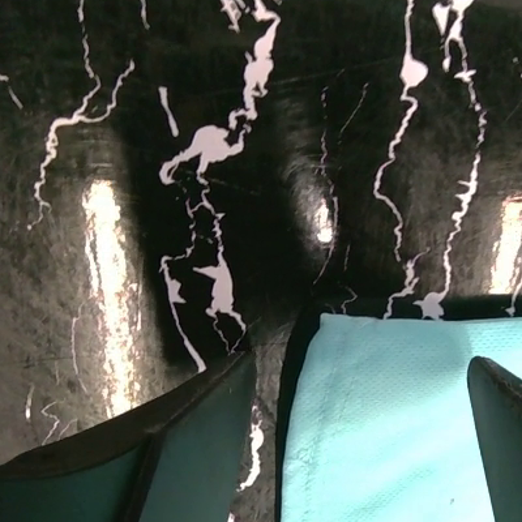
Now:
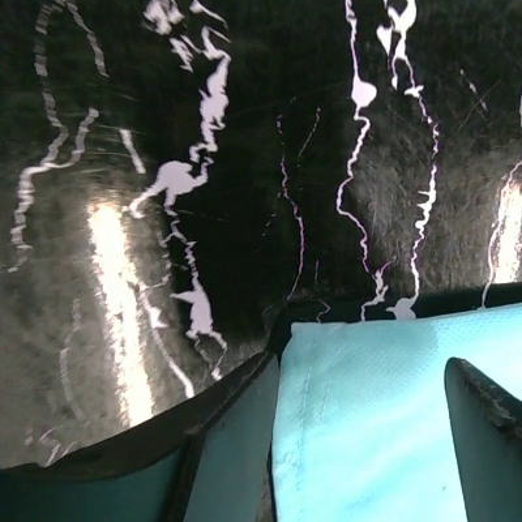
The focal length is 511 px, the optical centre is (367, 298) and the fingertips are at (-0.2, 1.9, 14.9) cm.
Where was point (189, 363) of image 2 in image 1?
[206, 343]
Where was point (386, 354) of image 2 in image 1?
[415, 354]
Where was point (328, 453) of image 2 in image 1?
[343, 452]
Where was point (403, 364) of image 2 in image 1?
[431, 365]
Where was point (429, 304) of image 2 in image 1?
[459, 301]
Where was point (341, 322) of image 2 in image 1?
[372, 317]
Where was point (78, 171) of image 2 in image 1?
[109, 127]
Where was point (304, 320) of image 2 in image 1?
[331, 308]
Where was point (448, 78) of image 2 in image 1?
[500, 65]
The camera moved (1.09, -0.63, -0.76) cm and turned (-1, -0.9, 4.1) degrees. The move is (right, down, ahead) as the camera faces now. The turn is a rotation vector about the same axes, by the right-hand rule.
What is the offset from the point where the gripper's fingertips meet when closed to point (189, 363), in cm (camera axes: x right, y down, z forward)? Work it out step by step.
Same point in image 1: (206, 343)
Lens distortion: small
Without the rotation = (206, 343) rotated by (1, 0.9, -4.1) degrees = (218, 345)
Parallax in x = 218 - 189 = 29 px
Pixels from centre = 218 - 367 = -149 px
Depth = (focal length * move right - pixels from centre * move ahead) / parallax = (511 * 1.09 - (-149) * (-0.76)) / 29 = (556.99 - 113.24) / 29 = 443.75 / 29 = 15.3 cm
Right of the camera = (x - centre x) * depth / focal length = (189 - 367) * 15.3 / 511 = -5.3 cm
Down from the camera = (y - centre y) * depth / focal length = (363 - 298) * 15.3 / 511 = 1.9 cm
Offset = (right, down, depth) - fingertips = (-5.3, 1.9, 15.3) - (-0.2, 1.9, 14.9) = (-5.1, 0.0, 0.4) cm
Between the fingers? no
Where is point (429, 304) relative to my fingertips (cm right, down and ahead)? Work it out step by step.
Same point in image 1: (459, 301)
Lens distortion: small
Without the rotation = (459, 301) rotated by (1, 0.9, -4.1) degrees = (467, 285)
Parallax in x = 467 - 429 = 38 px
Pixels from centre = 467 - 367 = 100 px
Depth = (focal length * move right - pixels from centre * move ahead) / parallax = (511 * 1.09 - 100 * (-0.76)) / 38 = (556.99 - (-76)) / 38 = 632.99 / 38 = 16.7 cm
Right of the camera = (x - centre x) * depth / focal length = (429 - 367) * 16.7 / 511 = 2.0 cm
Down from the camera = (y - centre y) * depth / focal length = (304 - 298) * 16.7 / 511 = 0.2 cm
Offset = (right, down, depth) - fingertips = (2.0, 0.2, 16.7) - (-0.2, 1.9, 14.9) = (2.2, -1.7, 1.8) cm
Between the fingers? no
